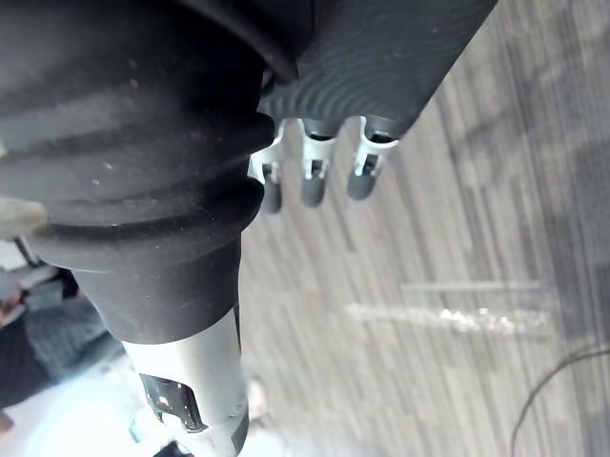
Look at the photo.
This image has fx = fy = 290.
The actual distance between the spot at [592, 371] and the spot at [375, 338] is close to 20.9 in.
The distance from the camera to the spot at [571, 281] is 21.0 in.
The distance separating the spot at [535, 271] and the spot at [396, 425] is roughly 32.2 in.
Seen from the camera, the spot at [592, 371] lies at a depth of 22.2 in.
For the spot at [446, 196] versus the spot at [375, 338], the deeper object is the spot at [375, 338].
Seen from the camera, the spot at [396, 425] lies at a depth of 42.4 in.
The spot at [575, 319] is at a depth of 21.7 in.
